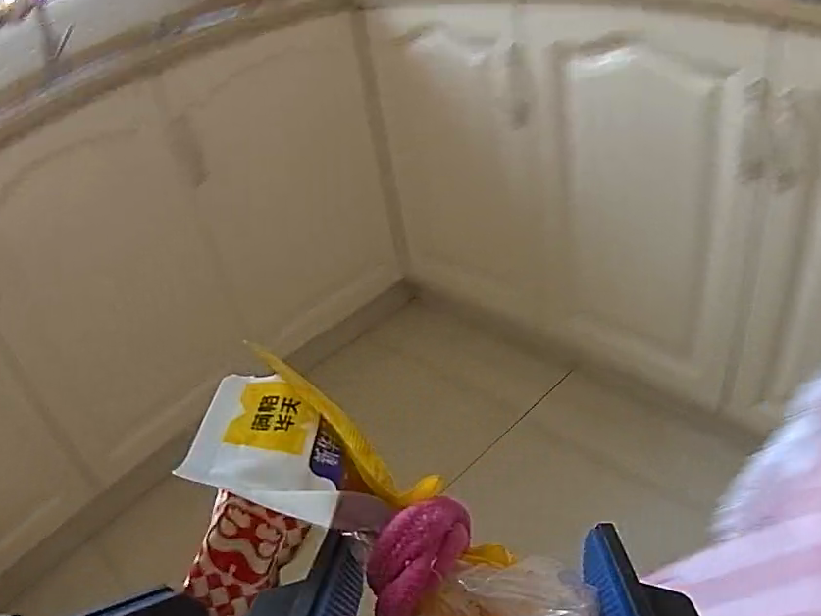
Suppose the robot wants the yellow-and-white packet @ (270, 432) to leave its view as fast as possible. Should it rotate the camera right or left?

right

Which way should I push the yellow-and-white packet @ (270, 432) to get it closer to the pink knot: right or left, from the camera's view?

right

Does a band rising from the image's bottom edge touch the pink knot before it touches the yellow-and-white packet @ (270, 432)?

yes

